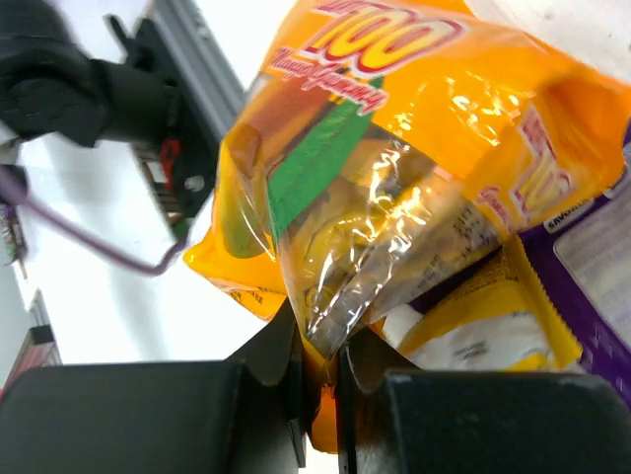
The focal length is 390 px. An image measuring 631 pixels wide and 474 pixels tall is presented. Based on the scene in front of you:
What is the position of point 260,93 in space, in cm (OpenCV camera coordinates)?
(-2.1, -5.0, 13.0)

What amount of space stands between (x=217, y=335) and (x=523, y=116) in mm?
301

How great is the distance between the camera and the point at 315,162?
0.347 feet

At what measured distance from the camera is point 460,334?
0.164 m

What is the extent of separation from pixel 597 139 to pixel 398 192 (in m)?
0.065

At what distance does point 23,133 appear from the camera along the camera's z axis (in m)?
0.269

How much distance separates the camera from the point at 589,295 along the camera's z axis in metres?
0.168

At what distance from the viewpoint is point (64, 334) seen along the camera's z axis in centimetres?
57.8

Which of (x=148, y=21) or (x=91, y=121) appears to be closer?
(x=91, y=121)

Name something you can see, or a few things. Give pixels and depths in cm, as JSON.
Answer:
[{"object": "purple packet", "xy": [599, 272], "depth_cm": 16.6}, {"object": "yellow-orange bag", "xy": [394, 148], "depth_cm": 9.5}]

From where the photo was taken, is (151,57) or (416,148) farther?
(151,57)

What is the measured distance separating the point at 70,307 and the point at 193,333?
0.315m

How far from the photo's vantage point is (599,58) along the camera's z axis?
0.529 ft

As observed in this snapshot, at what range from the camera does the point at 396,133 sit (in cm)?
9.6

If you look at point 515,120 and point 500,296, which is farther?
point 500,296

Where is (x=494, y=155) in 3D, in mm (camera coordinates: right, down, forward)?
(40, -21, 91)

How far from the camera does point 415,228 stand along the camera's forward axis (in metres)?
0.090

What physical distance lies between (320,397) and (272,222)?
0.160ft
